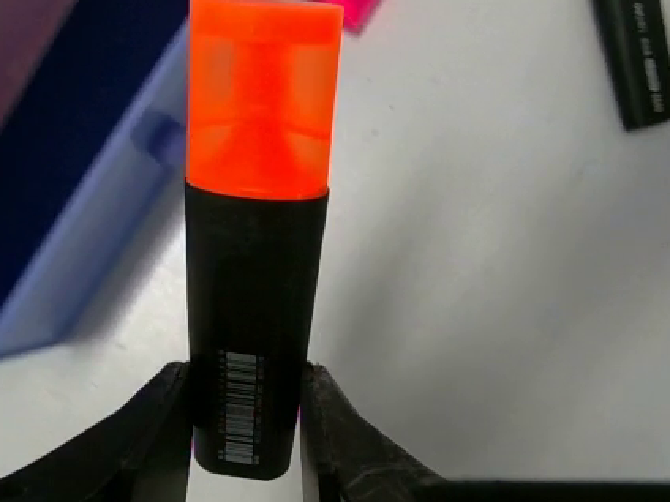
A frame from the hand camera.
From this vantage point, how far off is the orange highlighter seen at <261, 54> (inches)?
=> 4 inches
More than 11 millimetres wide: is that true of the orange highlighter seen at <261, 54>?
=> Yep
